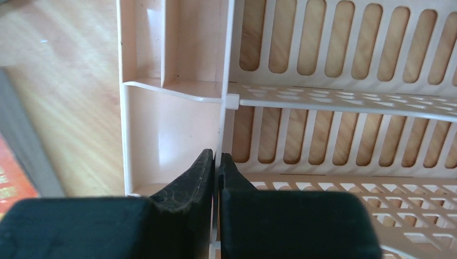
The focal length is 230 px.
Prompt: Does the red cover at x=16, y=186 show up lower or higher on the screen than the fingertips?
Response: Lower.

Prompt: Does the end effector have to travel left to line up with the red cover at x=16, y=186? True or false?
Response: True.

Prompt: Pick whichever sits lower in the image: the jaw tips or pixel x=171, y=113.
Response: The jaw tips.

